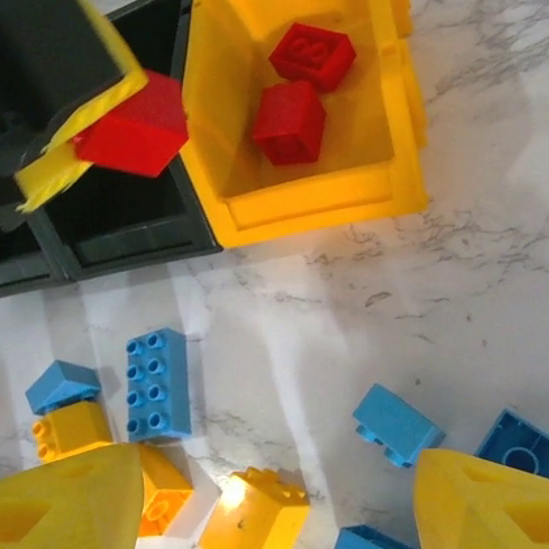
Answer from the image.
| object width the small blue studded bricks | 1.5 in |
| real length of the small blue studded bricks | 2.5 in |
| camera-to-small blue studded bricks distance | 11.9 in |
